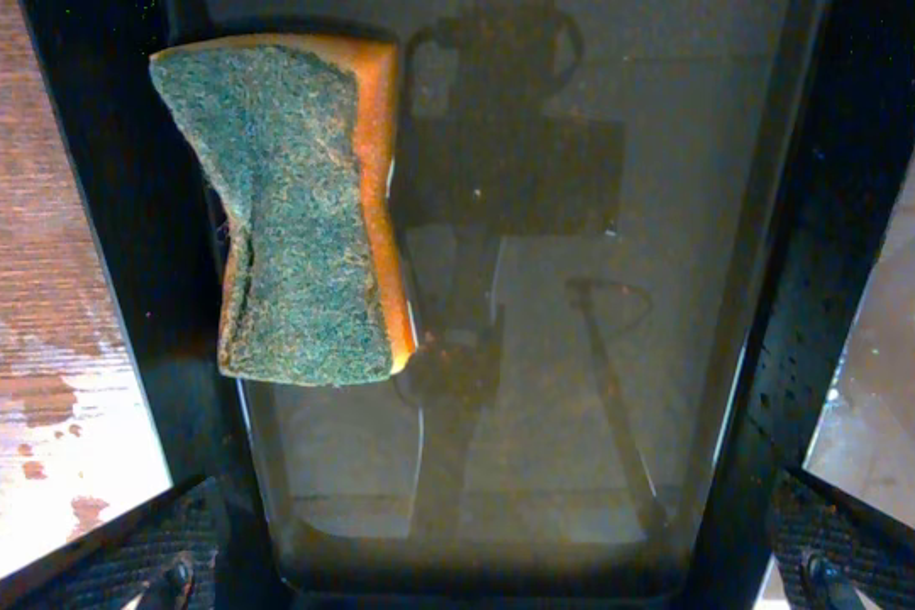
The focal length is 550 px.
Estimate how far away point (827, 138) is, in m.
0.150
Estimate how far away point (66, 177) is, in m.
0.166
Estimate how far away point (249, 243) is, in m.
0.131
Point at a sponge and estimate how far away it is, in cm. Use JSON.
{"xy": [299, 210], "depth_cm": 12.9}
